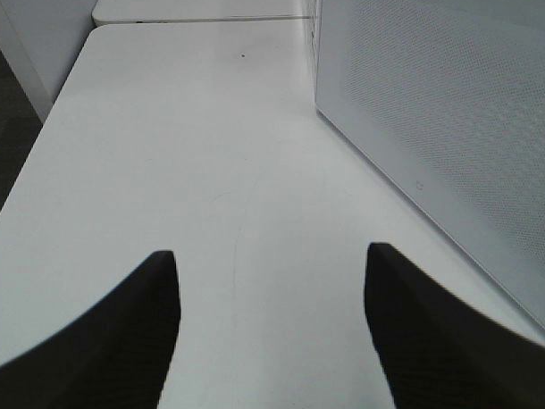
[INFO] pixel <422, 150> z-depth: 386 millimetres.
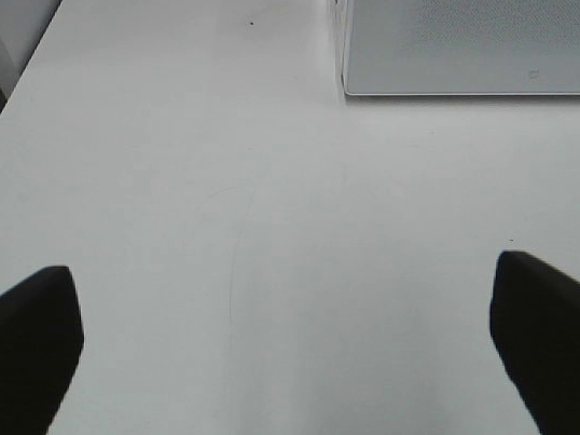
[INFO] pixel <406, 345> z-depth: 369 millimetres.
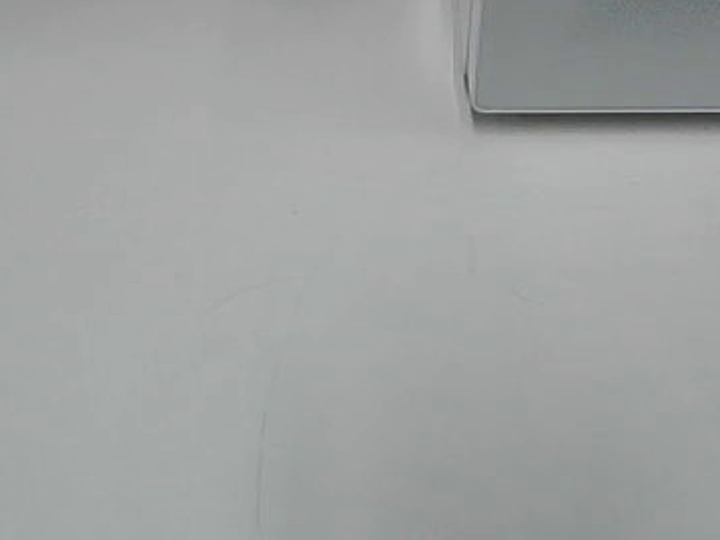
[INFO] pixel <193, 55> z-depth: 582 millimetres.
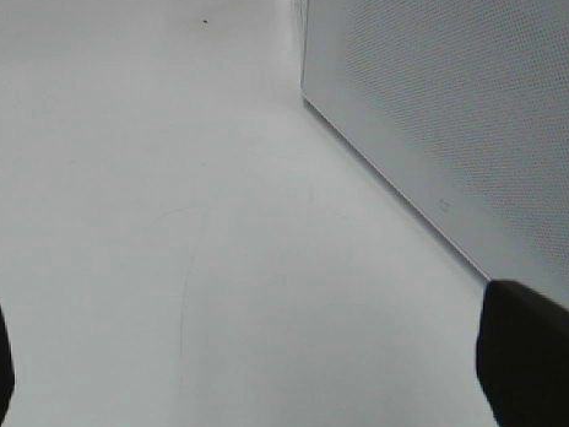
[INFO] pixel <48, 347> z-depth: 380 millimetres.
